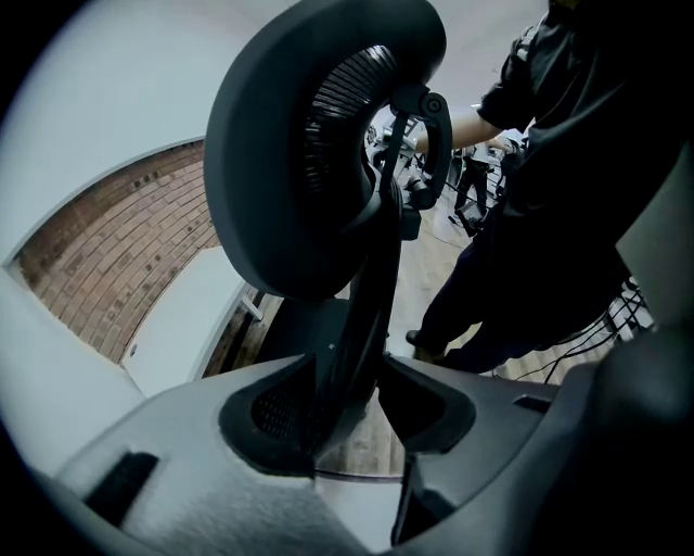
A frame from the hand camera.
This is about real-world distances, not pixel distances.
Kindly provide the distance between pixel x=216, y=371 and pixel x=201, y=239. About 941 millimeters
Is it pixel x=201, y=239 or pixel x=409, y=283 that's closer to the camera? Pixel x=201, y=239
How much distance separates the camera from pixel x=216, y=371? About 881 millimeters
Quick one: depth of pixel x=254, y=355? About 1089 millimeters
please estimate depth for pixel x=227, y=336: About 1062 millimeters
